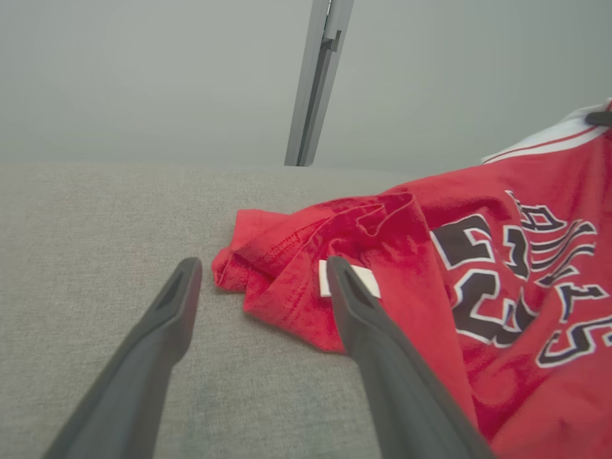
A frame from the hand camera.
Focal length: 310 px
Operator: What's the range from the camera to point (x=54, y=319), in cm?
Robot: 14.5 centimeters.
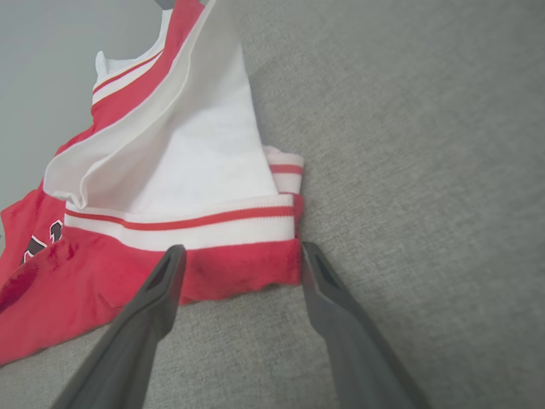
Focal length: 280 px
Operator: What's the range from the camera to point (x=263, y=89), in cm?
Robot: 15.3 centimeters.
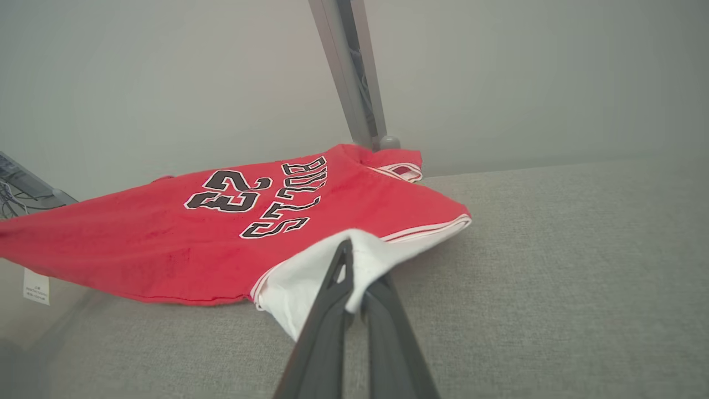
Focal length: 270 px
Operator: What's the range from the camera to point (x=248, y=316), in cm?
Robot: 21.7 centimeters.
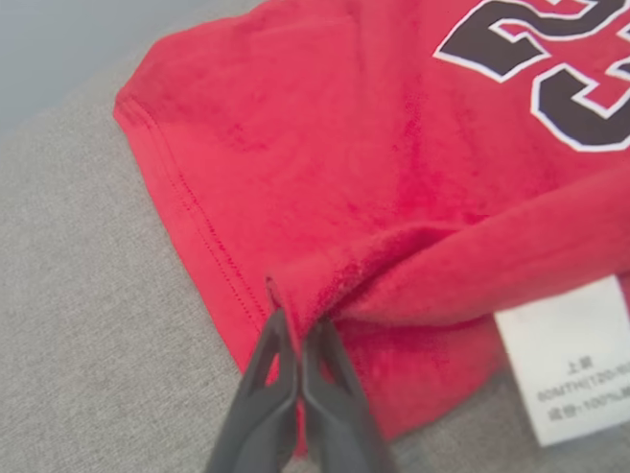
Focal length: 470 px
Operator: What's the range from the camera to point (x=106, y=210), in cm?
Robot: 22.6 centimeters.
